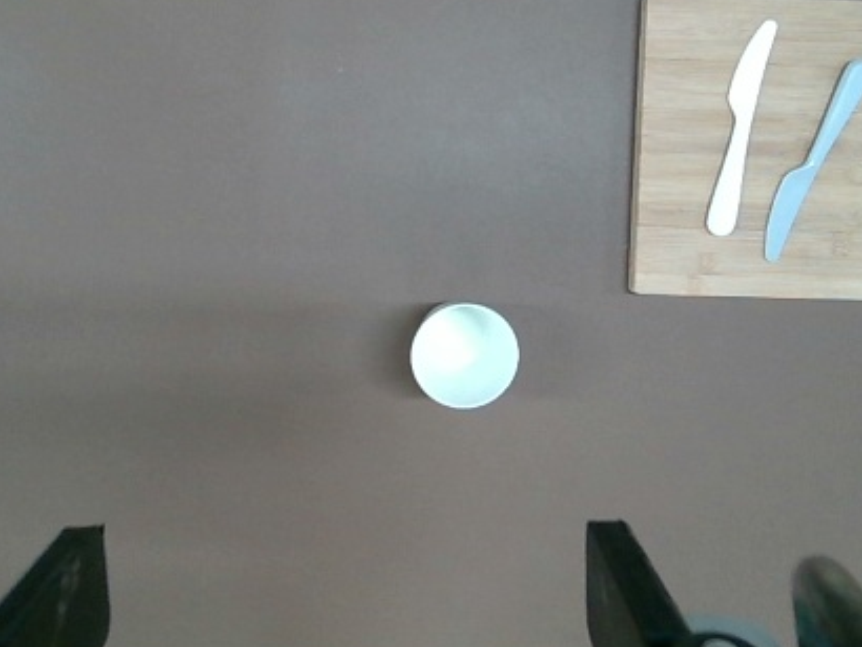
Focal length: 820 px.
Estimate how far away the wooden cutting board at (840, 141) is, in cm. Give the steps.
Real size ≈ 23.8 cm
Edge pixels: (834, 297), (847, 1)
Size in the image = √((847 − 834)² + (297 − 1)²) = 296 px
Depth = focal length × real size ÷ size in the image = 820 × 23.8 ÷ 296 = 65.9 cm
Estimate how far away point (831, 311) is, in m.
0.670
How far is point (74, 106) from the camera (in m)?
0.644
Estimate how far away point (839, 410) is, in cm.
67.6
